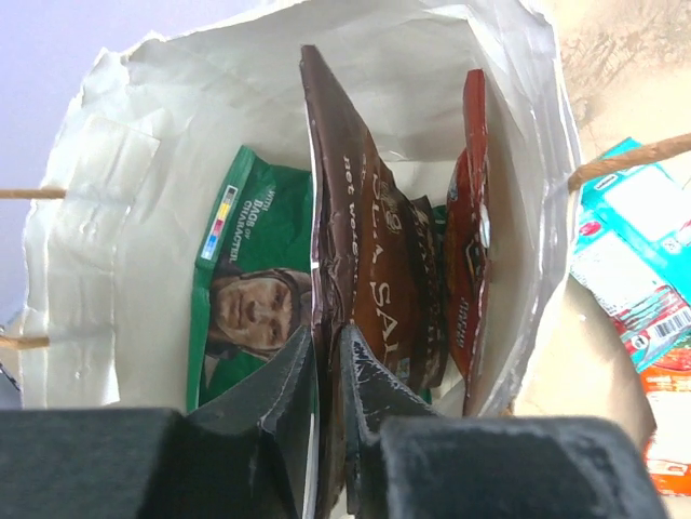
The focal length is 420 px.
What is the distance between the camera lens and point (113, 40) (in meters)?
0.39

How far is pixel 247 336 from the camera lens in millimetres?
315

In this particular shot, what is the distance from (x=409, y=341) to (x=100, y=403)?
16.9 centimetres

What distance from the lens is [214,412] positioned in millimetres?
74

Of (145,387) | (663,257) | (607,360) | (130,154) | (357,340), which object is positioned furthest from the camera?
(607,360)

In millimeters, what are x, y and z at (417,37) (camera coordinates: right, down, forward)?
(32, -108, 201)

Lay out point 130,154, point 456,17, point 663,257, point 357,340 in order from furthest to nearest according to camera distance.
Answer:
point 663,257, point 130,154, point 456,17, point 357,340

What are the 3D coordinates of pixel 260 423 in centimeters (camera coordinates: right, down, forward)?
(-1.5, 2.6, 6.8)

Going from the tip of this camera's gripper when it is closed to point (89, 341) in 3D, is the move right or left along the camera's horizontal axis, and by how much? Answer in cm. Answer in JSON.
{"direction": "left", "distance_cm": 13.2}

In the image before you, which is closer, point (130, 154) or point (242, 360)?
point (130, 154)

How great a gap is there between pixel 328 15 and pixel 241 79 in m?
0.07

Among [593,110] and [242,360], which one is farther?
[593,110]

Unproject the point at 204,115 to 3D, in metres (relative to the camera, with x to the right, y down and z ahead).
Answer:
(-0.086, -0.087, 0.246)

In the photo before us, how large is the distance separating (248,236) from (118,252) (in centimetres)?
10.0

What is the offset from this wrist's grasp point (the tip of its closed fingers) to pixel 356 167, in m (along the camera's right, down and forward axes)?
(0.010, -0.062, 0.016)

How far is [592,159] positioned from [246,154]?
0.33 metres

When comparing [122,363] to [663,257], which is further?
[663,257]

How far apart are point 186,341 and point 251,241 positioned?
88mm

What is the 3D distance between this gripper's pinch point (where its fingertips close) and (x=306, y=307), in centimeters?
21.3

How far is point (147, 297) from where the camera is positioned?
0.848 feet

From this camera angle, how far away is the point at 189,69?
208 mm

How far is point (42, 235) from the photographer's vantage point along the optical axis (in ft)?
0.65

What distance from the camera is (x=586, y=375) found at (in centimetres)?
39.1

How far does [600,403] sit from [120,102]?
444 millimetres

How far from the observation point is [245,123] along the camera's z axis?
0.906ft

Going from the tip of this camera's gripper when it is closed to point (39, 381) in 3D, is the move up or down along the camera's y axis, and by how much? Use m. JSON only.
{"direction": "down", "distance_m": 0.032}

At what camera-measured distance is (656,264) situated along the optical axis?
35.2 cm
